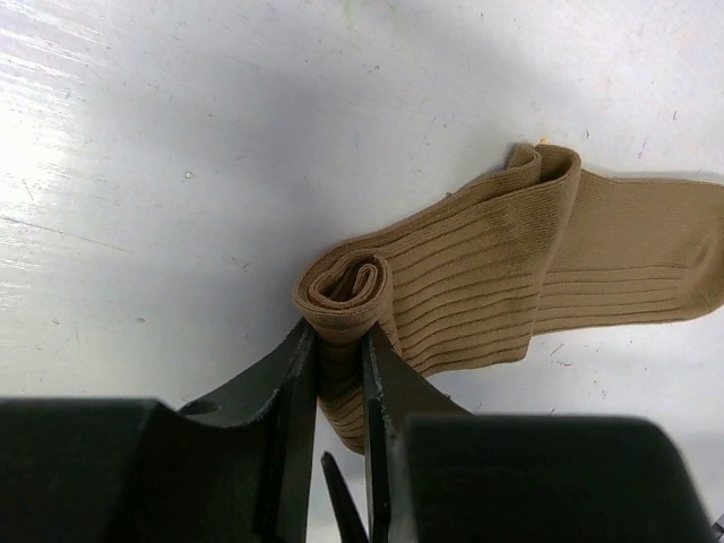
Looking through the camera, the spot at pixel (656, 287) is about 0.228 metres away.
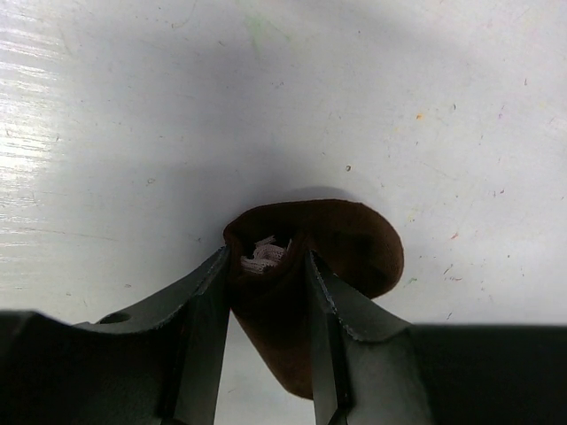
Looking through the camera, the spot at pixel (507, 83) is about 0.179 metres away.
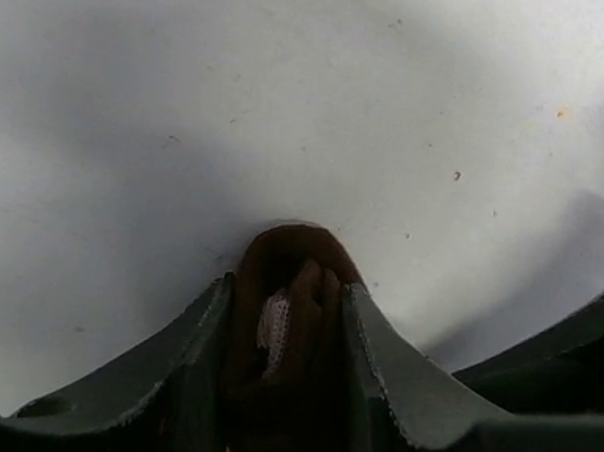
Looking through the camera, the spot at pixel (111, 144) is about 0.128 metres away.
